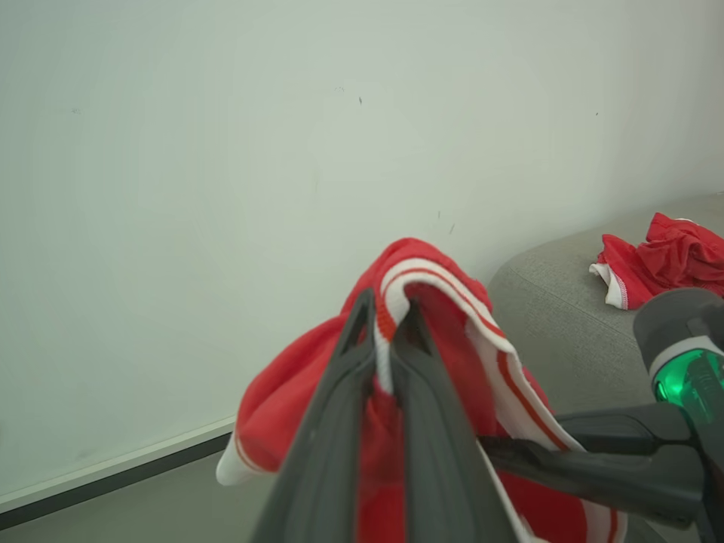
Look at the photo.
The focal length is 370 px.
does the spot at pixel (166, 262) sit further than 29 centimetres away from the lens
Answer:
Yes
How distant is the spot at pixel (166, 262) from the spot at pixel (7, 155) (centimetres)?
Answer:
20.7 centimetres
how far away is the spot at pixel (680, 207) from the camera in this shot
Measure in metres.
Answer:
0.716 metres
